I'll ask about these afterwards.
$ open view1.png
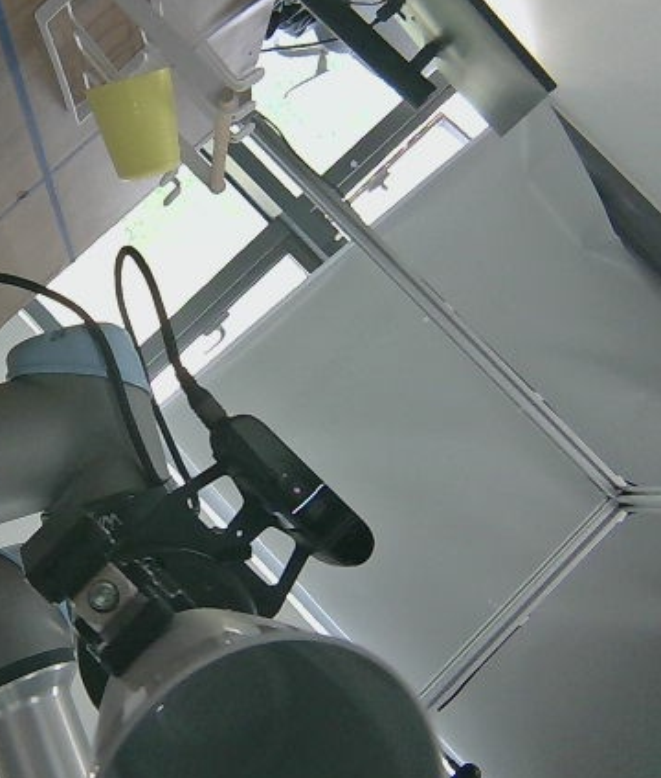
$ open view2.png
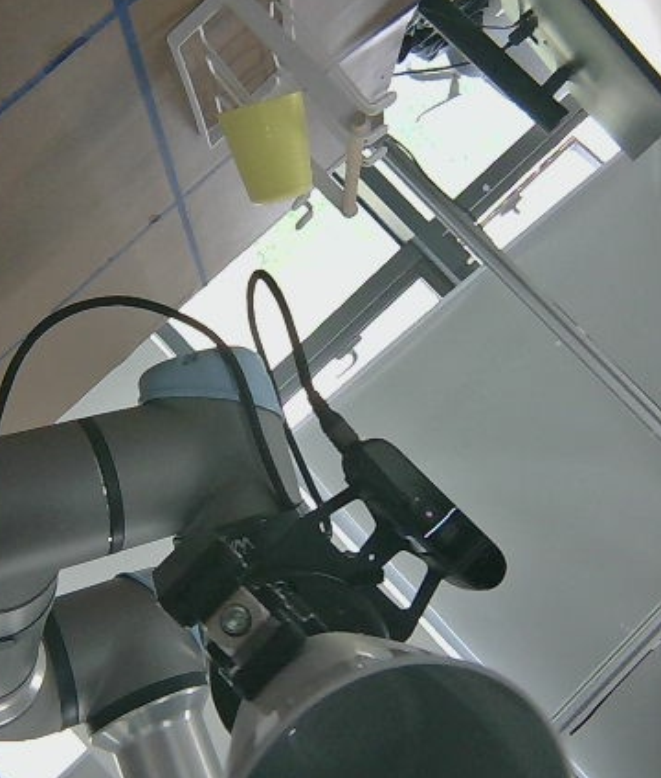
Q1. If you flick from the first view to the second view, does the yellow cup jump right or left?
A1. Right

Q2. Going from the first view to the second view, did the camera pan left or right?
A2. Left

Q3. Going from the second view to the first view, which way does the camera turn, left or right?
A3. Right

